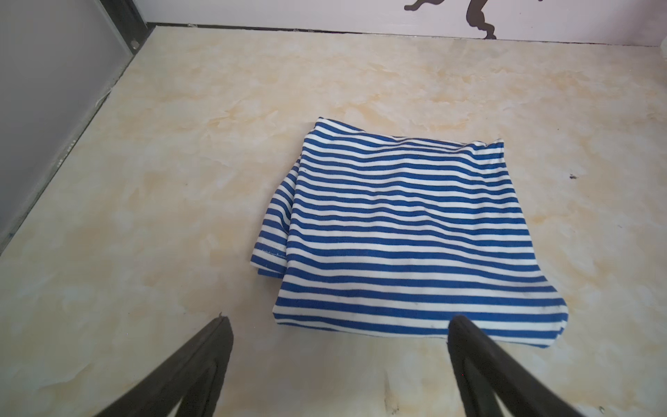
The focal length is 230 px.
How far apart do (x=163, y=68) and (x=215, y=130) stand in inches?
5.64

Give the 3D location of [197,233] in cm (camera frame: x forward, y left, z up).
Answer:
(19.6, 11.6, -2.5)

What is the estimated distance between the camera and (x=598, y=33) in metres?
0.447

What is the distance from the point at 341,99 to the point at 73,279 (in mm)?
297

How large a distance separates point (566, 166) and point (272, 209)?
1.075 feet

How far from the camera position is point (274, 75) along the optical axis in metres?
0.317

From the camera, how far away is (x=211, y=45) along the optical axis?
34.7 cm

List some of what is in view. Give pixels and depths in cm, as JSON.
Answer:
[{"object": "table", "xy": [144, 180], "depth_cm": 21.9}]

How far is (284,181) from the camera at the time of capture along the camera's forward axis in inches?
8.58

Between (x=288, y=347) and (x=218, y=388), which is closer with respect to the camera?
(x=218, y=388)

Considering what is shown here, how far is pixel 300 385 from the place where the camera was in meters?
0.150

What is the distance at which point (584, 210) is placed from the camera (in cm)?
23.6

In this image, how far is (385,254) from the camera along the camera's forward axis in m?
0.185

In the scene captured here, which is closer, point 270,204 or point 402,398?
point 402,398

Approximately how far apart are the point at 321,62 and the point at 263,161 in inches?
7.48

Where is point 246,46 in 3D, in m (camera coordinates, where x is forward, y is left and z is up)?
(0.350, 0.133, 0.218)

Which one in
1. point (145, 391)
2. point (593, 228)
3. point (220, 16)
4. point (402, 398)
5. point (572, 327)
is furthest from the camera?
point (220, 16)

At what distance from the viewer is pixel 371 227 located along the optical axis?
19.5 centimetres
